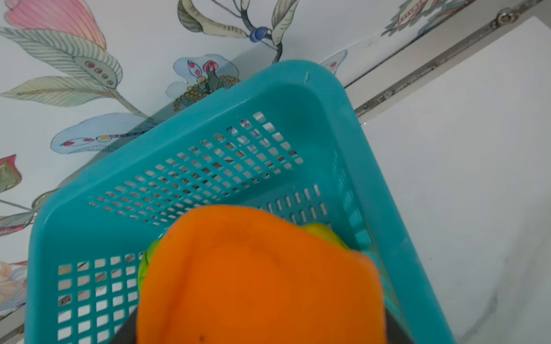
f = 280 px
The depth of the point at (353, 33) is 9 inches.
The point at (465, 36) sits 9 inches from the camera.
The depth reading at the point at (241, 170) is 9 inches.
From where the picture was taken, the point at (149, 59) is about 6 inches away.
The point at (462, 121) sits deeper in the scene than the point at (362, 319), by 5 inches.
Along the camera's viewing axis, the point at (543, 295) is 7 inches out.
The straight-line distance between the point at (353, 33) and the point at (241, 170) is 5 inches.
